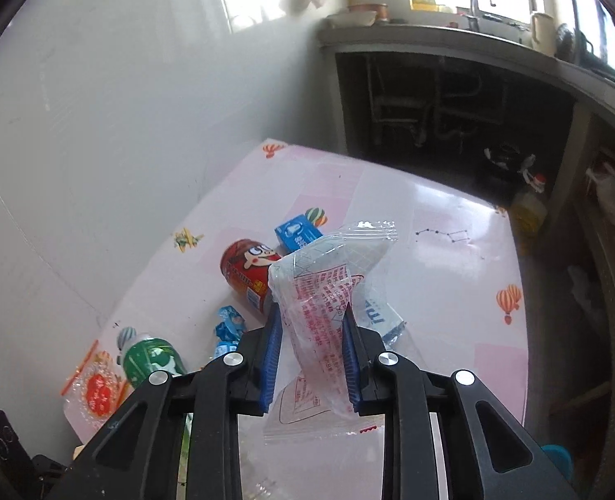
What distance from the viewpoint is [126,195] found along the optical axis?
38.3 cm

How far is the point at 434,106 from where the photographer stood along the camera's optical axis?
1026 mm

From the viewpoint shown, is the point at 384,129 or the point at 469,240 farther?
the point at 384,129

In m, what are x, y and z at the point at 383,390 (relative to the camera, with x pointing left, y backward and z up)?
(-0.023, -0.067, -0.043)

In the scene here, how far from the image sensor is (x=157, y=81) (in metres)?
0.35

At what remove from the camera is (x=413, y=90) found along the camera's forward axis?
1055 millimetres

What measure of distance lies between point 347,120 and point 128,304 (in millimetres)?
1135

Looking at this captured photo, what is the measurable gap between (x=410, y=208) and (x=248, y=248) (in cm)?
23.8

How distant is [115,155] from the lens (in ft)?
1.10

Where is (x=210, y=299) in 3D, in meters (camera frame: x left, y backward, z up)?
(0.124, -0.303, -0.062)

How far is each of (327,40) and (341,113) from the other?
0.36 meters

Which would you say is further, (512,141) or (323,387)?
(512,141)

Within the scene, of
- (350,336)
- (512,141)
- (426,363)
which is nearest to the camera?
(350,336)

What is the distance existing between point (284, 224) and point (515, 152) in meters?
1.08

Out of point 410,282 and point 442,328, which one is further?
point 410,282

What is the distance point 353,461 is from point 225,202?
17.40 inches

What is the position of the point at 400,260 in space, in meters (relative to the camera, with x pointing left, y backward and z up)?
(-0.111, -0.288, -0.012)

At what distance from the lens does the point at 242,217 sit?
1.338 feet

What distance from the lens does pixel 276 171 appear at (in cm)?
49.7

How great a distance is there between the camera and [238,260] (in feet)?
0.82

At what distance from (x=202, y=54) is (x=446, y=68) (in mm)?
910

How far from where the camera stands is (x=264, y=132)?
695 millimetres

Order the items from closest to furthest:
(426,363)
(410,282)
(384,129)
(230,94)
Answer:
1. (426,363)
2. (410,282)
3. (230,94)
4. (384,129)
